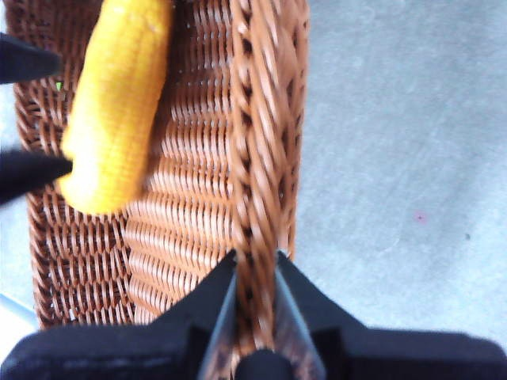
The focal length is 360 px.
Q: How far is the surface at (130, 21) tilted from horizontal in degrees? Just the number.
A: 34
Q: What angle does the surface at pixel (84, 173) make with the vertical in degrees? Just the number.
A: 78
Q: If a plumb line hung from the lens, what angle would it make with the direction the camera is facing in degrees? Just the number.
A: 19
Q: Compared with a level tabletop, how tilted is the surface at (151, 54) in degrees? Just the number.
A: 57
